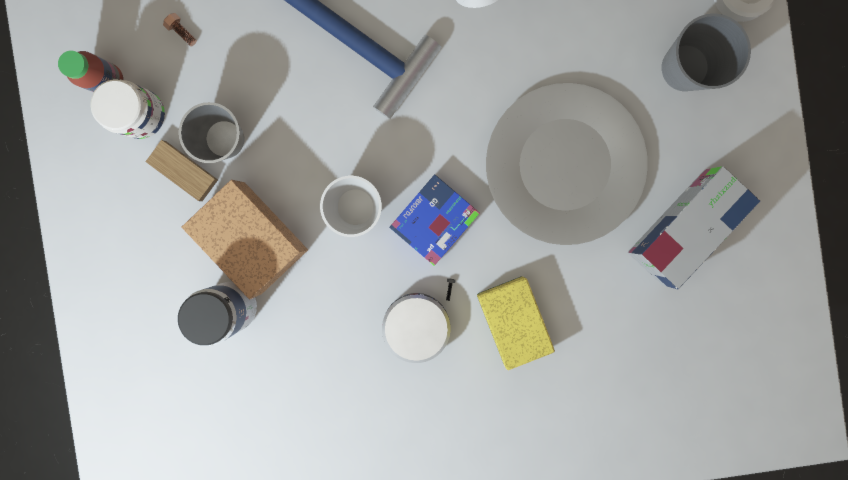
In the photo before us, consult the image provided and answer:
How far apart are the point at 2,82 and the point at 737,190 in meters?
1.448

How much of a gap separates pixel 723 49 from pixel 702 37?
0.031 meters

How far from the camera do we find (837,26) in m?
1.835

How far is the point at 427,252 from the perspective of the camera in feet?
3.738

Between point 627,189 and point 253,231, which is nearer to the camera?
point 253,231

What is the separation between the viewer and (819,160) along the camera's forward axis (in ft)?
6.038

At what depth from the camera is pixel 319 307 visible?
116.9 cm

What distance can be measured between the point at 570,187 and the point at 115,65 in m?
0.594

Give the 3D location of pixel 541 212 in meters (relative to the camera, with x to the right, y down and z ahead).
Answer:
(0.148, -0.035, 1.158)

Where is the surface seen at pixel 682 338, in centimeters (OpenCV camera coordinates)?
(32.9, 12.5, 117.0)

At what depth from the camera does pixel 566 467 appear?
1.173m

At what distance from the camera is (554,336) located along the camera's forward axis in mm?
1170

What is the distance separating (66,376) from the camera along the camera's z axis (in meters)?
1.171

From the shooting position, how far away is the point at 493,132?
3.769 ft

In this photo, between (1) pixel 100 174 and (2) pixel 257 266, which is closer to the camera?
(2) pixel 257 266

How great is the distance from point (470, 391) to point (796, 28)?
3.719 feet

